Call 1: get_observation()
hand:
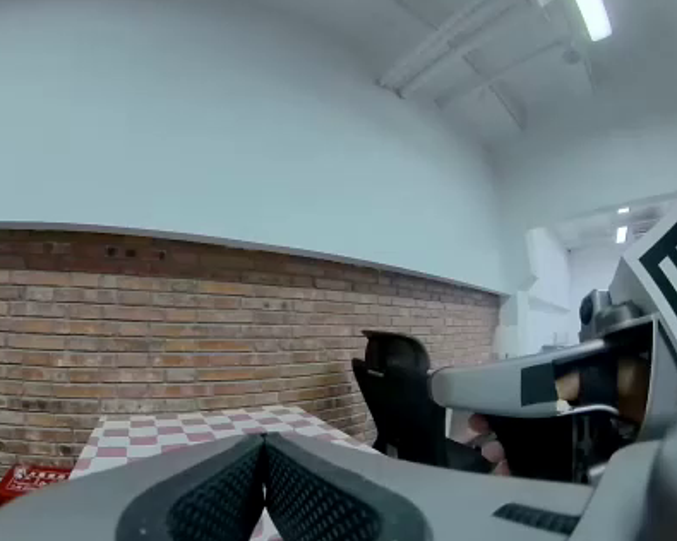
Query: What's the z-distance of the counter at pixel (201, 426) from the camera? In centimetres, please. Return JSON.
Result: {"result_cm": 67.6}
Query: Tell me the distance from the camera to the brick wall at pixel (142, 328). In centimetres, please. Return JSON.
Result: {"result_cm": 73.2}
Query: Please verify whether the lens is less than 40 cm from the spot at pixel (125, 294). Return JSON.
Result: {"result": false}
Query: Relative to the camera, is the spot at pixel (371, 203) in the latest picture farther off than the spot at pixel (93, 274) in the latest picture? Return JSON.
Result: {"result": true}
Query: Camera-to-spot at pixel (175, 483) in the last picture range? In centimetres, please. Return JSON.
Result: {"result_cm": 4.9}
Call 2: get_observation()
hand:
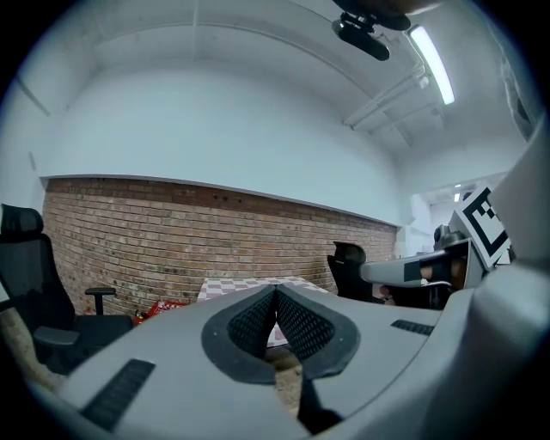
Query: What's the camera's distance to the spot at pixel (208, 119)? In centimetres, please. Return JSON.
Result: {"result_cm": 82.3}
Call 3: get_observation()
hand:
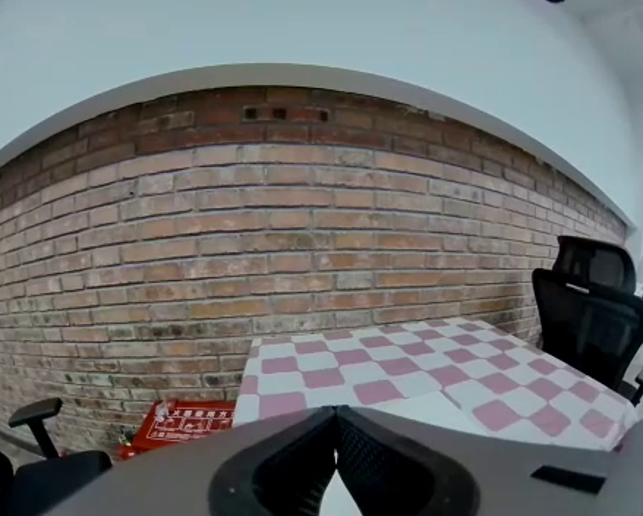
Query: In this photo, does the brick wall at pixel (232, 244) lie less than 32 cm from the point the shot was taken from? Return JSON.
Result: {"result": false}
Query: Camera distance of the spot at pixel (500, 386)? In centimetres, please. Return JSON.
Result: {"result_cm": 32.6}
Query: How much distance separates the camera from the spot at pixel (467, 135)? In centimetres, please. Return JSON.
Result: {"result_cm": 65.8}
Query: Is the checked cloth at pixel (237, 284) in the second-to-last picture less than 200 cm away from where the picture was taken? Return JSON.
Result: {"result": true}
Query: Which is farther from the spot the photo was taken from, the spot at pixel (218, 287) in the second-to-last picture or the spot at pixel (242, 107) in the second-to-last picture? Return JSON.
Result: {"result": "spot at pixel (242, 107) in the second-to-last picture"}
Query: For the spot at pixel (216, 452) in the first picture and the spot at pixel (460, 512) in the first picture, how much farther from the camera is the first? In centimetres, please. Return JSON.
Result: {"result_cm": 2.4}
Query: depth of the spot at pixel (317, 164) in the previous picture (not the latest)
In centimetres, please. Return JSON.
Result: {"result_cm": 119.8}
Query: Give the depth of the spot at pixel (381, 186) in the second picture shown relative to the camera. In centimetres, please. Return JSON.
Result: {"result_cm": 175.0}
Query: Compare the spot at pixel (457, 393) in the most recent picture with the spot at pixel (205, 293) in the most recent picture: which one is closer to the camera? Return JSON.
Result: {"result": "spot at pixel (457, 393) in the most recent picture"}
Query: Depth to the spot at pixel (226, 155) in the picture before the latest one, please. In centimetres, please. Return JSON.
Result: {"result_cm": 86.8}
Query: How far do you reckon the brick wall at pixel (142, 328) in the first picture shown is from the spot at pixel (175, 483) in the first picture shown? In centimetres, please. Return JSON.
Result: {"result_cm": 94.9}
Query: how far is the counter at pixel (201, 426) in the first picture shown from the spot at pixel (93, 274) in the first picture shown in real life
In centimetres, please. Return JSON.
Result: {"result_cm": 67.8}
